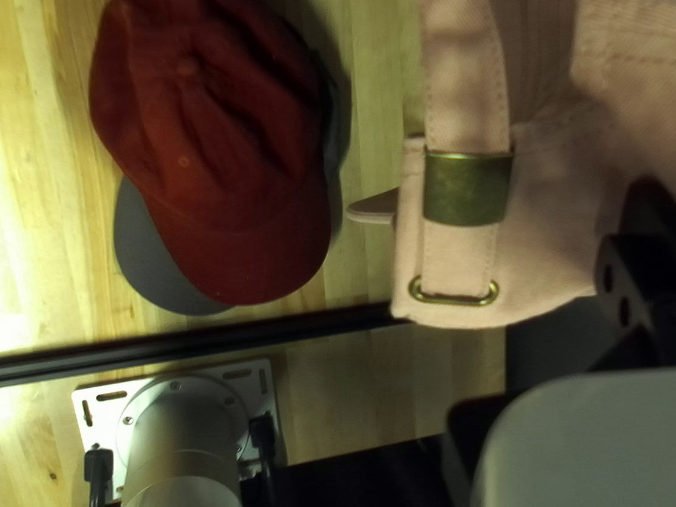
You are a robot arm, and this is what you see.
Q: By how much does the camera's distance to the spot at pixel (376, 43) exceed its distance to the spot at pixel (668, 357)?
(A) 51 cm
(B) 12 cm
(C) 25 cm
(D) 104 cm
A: A
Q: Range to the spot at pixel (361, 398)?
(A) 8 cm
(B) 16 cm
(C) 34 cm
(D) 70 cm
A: D
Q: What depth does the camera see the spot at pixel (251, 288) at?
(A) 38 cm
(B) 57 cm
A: B
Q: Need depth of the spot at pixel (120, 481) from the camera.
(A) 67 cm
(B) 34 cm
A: A
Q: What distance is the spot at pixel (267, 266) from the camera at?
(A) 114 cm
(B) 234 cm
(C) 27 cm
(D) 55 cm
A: D
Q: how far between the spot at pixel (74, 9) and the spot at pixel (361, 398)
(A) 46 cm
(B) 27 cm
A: A
